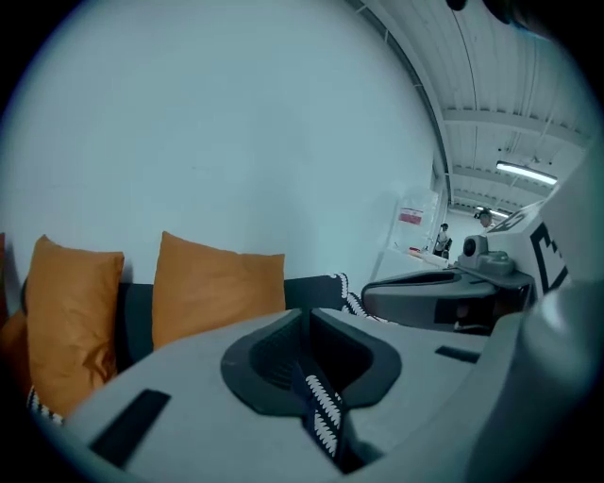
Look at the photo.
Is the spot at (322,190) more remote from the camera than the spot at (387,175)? no
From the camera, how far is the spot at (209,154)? about 34.2 cm
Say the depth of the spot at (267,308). about 36.4 cm
